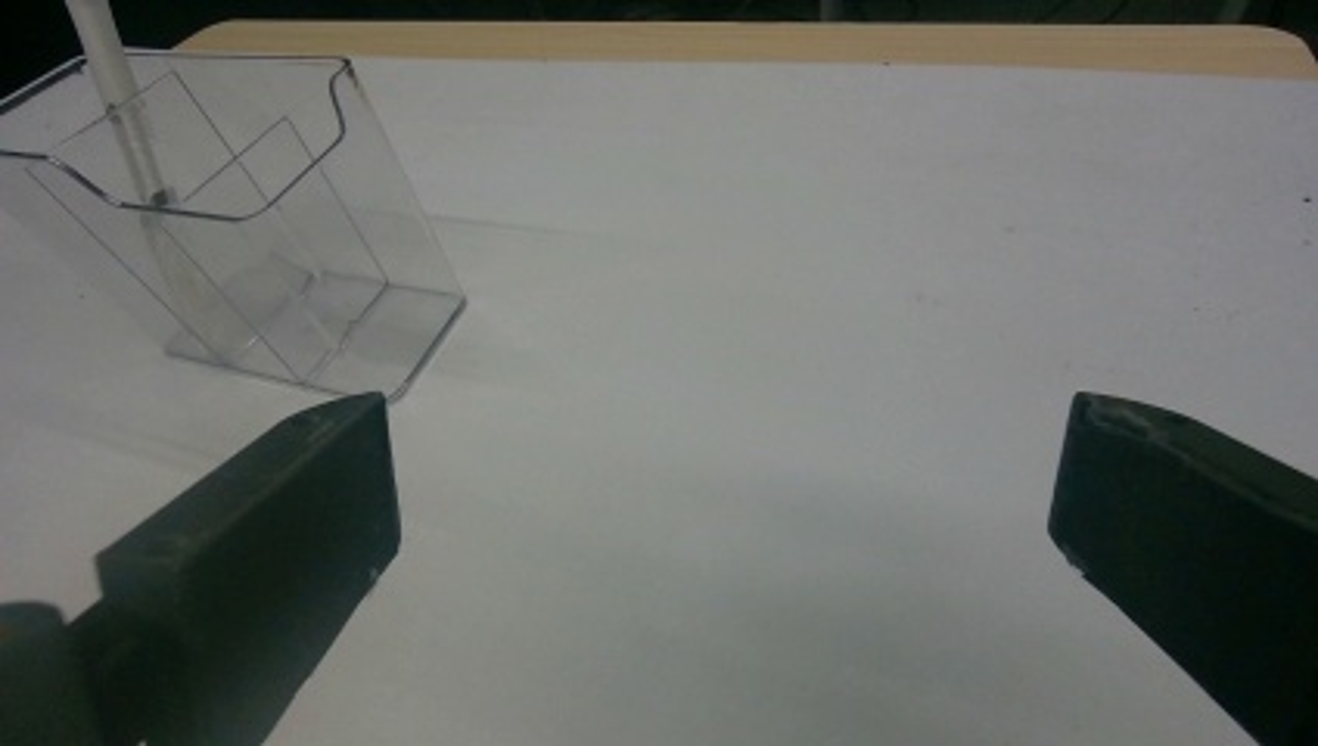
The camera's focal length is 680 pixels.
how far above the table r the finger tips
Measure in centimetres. 8.9 cm
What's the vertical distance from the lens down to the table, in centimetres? 18.0 cm
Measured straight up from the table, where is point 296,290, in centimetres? 6.0 cm
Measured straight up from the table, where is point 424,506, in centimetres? 0.0 cm
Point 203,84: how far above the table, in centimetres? 9.2 cm
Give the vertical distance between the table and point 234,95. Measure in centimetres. 8.9 cm
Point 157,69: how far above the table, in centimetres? 9.7 cm
